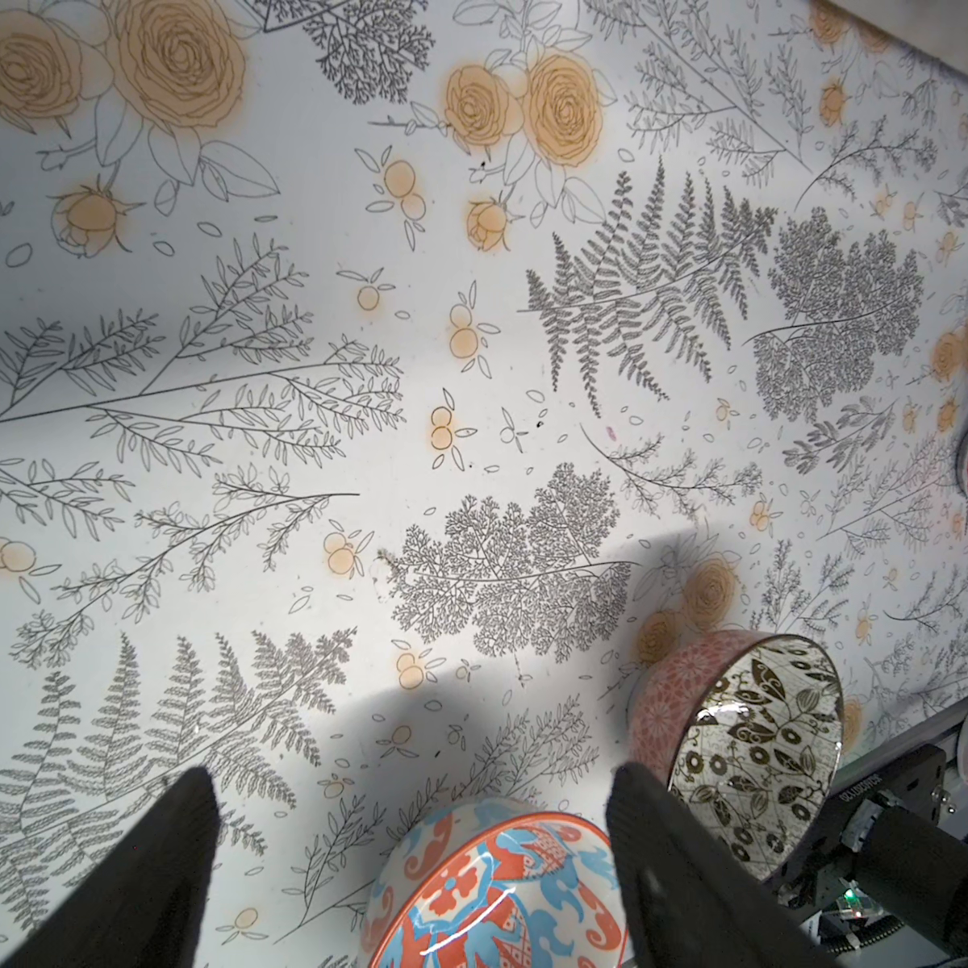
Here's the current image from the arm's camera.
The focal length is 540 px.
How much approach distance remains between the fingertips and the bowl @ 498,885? Approx. 0.085 m.
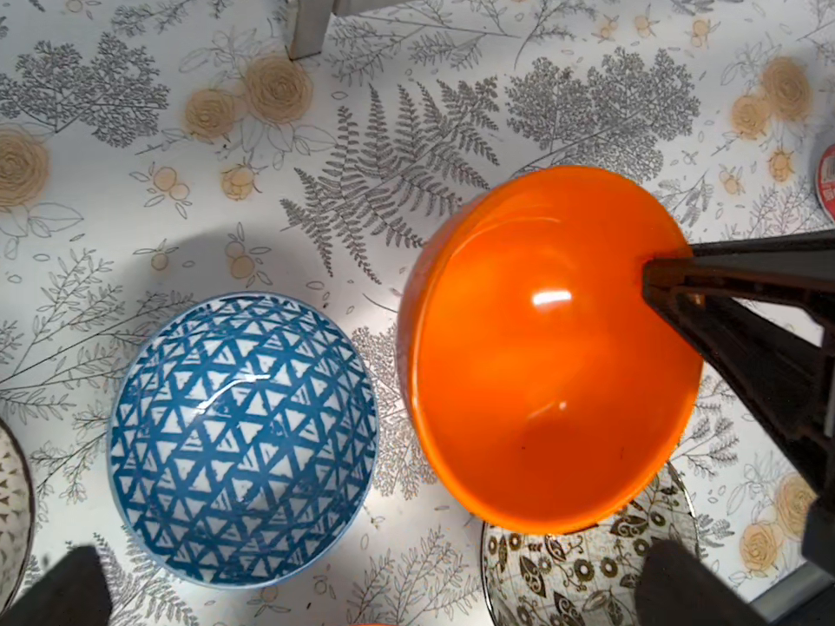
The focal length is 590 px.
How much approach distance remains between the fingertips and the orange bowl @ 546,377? Approx. 0.114 m.
